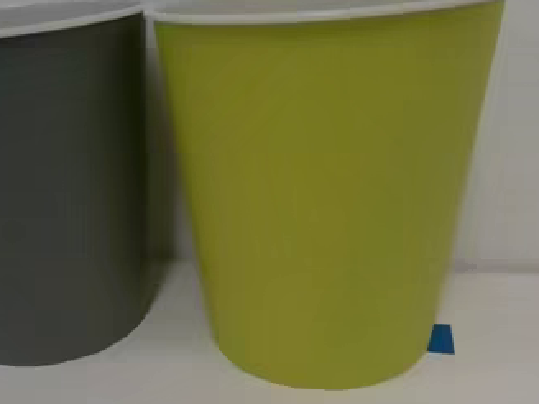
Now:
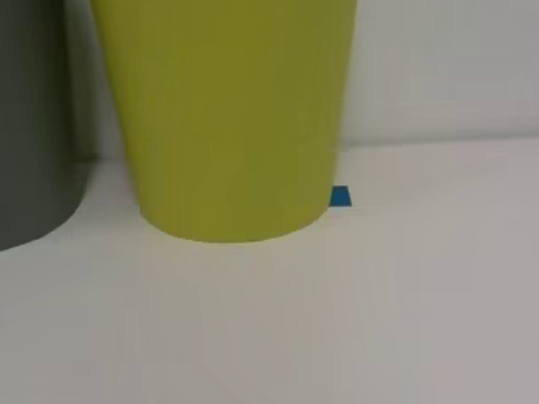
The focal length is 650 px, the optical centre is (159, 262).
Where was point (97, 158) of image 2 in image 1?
[176, 256]
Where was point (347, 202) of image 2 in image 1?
[449, 348]
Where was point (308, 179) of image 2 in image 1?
[401, 326]
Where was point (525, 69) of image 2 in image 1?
out of view
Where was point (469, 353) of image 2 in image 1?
out of view
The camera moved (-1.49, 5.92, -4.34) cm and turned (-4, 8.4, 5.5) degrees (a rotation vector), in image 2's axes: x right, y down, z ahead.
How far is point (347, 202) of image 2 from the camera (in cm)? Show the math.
Same point in image 1: (449, 348)
Lens distortion: small
With the camera's turn undone = (449, 348) rotated by (4, -8.4, -5.5) degrees = (344, 277)
Shift in y = 277 - 202 = 75 px
Pixels from centre = 277 - 262 = 15 px
Depth = (focal length * move down - pixels from centre * move ahead) / shift = (650 * 5.92 - 15 * (-4.34)) / 75 = (3848 - (-65.1)) / 75 = 3913.1 / 75 = 52.2 cm
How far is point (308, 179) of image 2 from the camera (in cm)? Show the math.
Same point in image 1: (401, 326)
Lens distortion: small
With the camera's turn undone = (401, 326) rotated by (4, -8.4, -5.5) degrees = (300, 261)
Shift in y = 261 - 179 = 82 px
Pixels from centre = 261 - 262 = -1 px
Depth = (focal length * move down - pixels from centre * move ahead) / shift = (650 * 5.92 - (-1) * (-4.34)) / 82 = (3848 - 4.34) / 82 = 3843.66 / 82 = 46.9 cm
